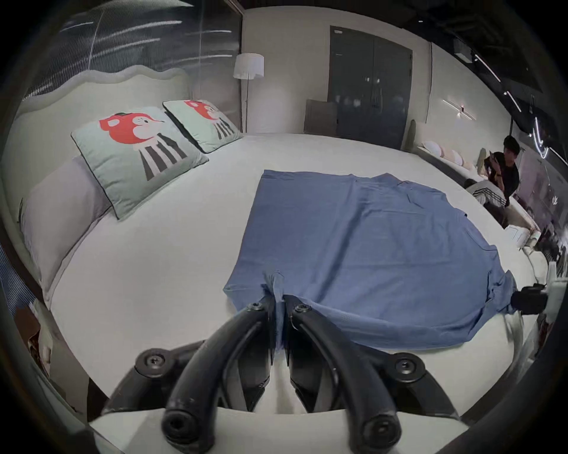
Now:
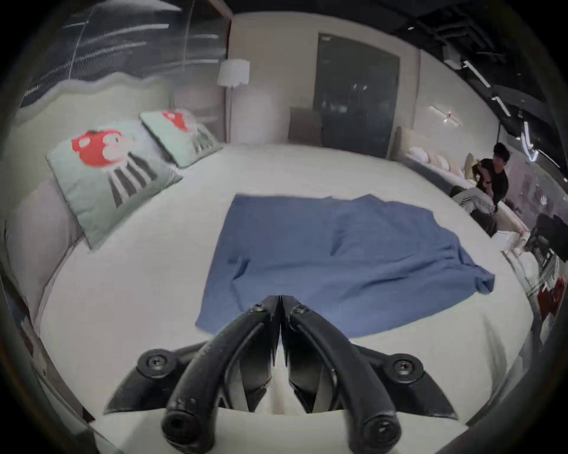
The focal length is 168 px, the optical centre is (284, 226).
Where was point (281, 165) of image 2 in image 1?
[302, 150]
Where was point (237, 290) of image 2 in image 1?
[276, 241]
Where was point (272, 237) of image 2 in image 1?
[303, 202]
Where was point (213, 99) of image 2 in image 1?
[229, 93]
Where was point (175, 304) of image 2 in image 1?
[214, 254]
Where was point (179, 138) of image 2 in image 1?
[203, 124]
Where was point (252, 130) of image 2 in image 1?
[268, 123]
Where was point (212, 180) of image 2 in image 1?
[239, 161]
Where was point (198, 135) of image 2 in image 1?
[220, 123]
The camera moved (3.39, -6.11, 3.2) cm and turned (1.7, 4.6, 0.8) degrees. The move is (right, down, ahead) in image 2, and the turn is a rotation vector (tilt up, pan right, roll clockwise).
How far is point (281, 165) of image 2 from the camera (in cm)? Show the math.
In image 1: (302, 150)
Lens distortion: small
With the camera's turn undone = (302, 150) rotated by (-1.7, -4.6, -0.8) degrees = (287, 156)
Shift in y = 156 - 165 = -9 px, too small to triangulate
Depth: about 69.1 cm
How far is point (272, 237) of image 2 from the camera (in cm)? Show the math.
In image 1: (303, 202)
Lens distortion: small
With the camera's turn undone = (303, 202) rotated by (-1.7, -4.6, -0.8) degrees = (289, 207)
Shift in y = 207 - 237 = -30 px
Pixels from centre = 207 - 226 = -19 px
Depth = (focal length * move down - pixels from centre * move ahead) / shift = (168 * (-6.11) - (-19) * 3.2) / (-30) = (-1026.48 - (-60.8)) / (-30) = -965.68 / (-30) = 32.2 cm
